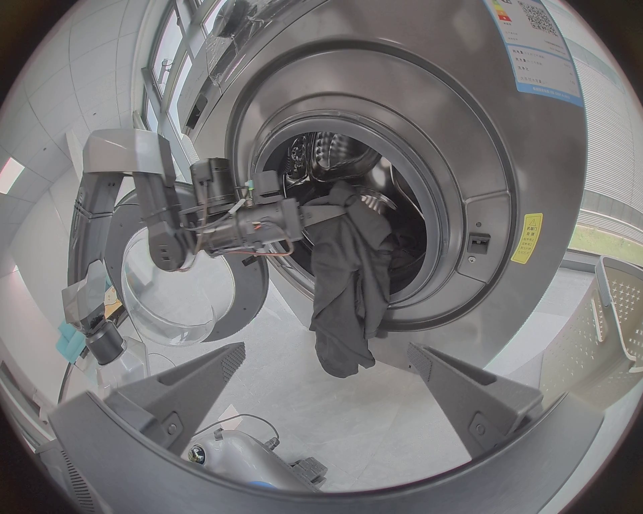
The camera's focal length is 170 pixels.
- Give me the depth of the spot at 339,248. Give it in cm.
- 24.6 cm
- What's the distance from my viewpoint to the spot at 452,181? Give it in cm.
- 12.3 cm
- Range to the spot at 377,104? Give it in cm.
- 11.5 cm
- So is the spot at 195,242 further from the camera than 50 cm, would you say?
- no
- Guess how far the spot at 480,247 is from the lens. Give it in cm.
- 13.9 cm
- Depth reading at the spot at 251,168? Give it in cm.
- 25.7 cm
- Is the spot at 278,205 at less than 11 cm from the camera?
- no
